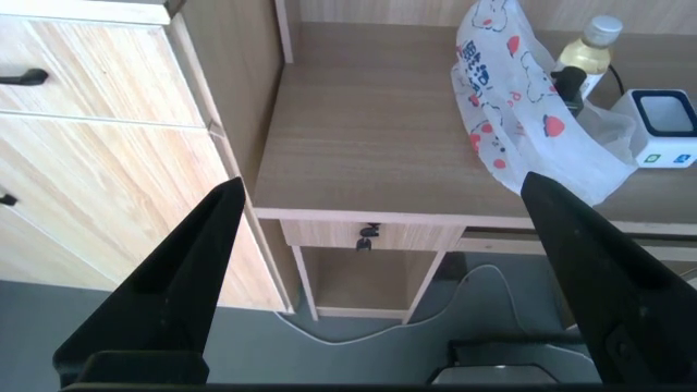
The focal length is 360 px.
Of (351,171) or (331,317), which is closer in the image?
(351,171)

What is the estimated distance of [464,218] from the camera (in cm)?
50.2

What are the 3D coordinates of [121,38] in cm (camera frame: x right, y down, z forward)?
(-21.3, -15.8, 34.4)

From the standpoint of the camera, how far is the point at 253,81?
55.3 centimetres

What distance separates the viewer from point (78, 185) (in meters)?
0.574

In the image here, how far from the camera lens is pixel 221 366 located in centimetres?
103.8

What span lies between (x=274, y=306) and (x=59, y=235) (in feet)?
1.709

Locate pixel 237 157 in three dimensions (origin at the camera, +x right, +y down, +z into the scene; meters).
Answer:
(-0.154, -0.066, 0.520)

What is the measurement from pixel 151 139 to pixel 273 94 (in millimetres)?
252

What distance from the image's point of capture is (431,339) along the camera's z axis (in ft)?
3.555

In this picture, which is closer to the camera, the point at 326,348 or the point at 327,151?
the point at 327,151

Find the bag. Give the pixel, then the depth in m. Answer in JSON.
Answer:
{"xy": [511, 109], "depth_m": 0.491}

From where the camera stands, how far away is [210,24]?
0.401 m

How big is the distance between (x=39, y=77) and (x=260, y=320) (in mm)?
881

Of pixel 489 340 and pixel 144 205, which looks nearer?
pixel 144 205

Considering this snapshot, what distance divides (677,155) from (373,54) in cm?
51.8

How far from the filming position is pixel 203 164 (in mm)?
498

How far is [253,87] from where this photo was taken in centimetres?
55.6
